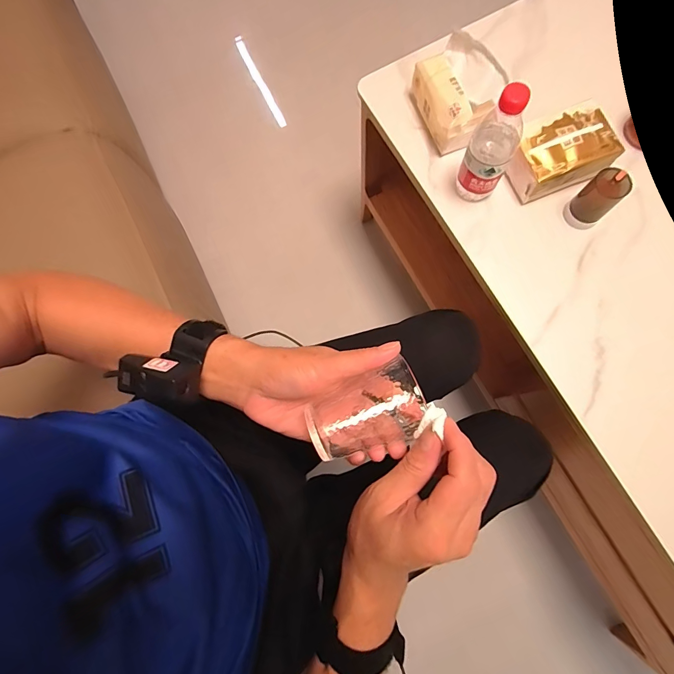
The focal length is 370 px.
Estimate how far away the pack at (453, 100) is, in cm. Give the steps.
Edge pixels: (422, 123), (497, 60)
Physical span ~ 15.2 cm
Span in pixels = sqrt((497 - 422)**2 + (123 - 60)**2) = 98 px
Distance from the camera = focal length * physical span / span in pixels = 370 * 15.2 / 98 = 57.4 cm
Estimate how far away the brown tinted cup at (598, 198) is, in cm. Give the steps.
Edge pixels: (568, 224), (627, 172)
Physical span ~ 11.4 cm
Span in pixels = sqrt((627 - 568)**2 + (224 - 172)**2) = 79 px
Distance from the camera = focal length * physical span / span in pixels = 370 * 11.4 / 79 = 53.4 cm
